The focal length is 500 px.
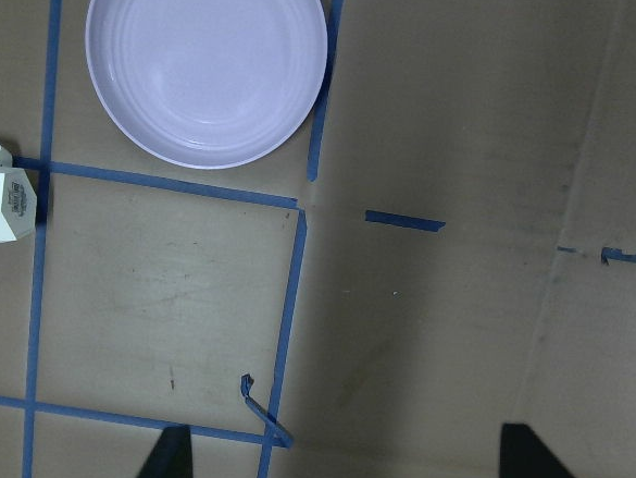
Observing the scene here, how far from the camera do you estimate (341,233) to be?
46.6 cm

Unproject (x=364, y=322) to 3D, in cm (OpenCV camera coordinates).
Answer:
(4.5, 8.0, 48.2)

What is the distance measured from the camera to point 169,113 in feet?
1.447

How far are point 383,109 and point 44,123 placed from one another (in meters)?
0.303

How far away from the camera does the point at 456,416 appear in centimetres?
49.9

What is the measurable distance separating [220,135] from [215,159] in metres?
0.023

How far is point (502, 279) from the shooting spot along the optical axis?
0.475 meters

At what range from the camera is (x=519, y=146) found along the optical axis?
1.486ft

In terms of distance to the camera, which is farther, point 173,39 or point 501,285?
point 501,285

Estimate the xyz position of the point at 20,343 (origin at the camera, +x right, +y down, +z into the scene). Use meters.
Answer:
(-0.291, 0.102, 0.485)

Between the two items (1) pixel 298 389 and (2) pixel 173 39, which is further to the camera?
(1) pixel 298 389

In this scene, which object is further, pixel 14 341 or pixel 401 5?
pixel 14 341

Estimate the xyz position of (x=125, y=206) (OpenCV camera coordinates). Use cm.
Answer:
(-17.7, -3.0, 46.1)

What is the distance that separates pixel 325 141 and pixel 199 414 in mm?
294

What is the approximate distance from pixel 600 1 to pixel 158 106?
1.280 feet

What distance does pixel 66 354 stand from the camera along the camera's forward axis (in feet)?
1.596

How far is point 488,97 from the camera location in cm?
44.6

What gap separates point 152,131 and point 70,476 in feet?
1.193

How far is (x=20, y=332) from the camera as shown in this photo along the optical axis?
483mm

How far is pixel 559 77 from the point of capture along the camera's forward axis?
44.3 centimetres

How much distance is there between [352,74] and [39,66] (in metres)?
0.275
